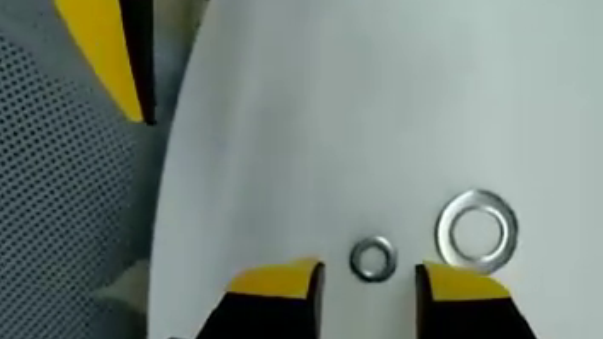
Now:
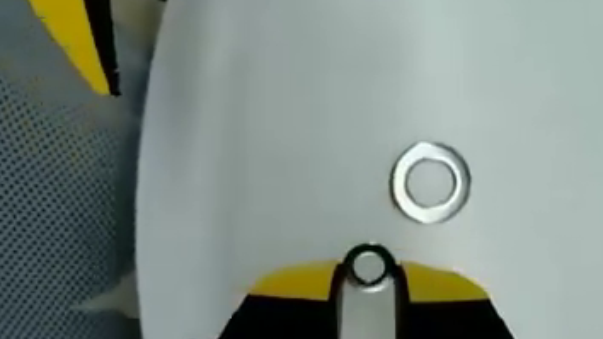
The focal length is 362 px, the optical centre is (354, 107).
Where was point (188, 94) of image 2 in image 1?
[222, 108]
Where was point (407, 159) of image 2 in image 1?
[455, 206]
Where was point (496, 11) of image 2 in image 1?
[555, 54]
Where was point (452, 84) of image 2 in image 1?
[506, 129]
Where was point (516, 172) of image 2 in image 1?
[561, 227]
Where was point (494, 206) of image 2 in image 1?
[535, 261]
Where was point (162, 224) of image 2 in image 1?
[180, 243]
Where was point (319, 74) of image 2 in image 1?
[367, 103]
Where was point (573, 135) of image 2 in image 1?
out of view
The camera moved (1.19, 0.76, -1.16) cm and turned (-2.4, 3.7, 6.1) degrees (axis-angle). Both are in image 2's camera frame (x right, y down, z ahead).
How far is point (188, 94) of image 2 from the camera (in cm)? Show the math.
In image 1: (222, 108)
Lens distortion: too large to triangulate
Estimated depth ≈ 17.5 cm
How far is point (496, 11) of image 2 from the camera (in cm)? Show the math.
In image 1: (555, 54)
Lens distortion: too large to triangulate
Estimated depth ≈ 18.4 cm
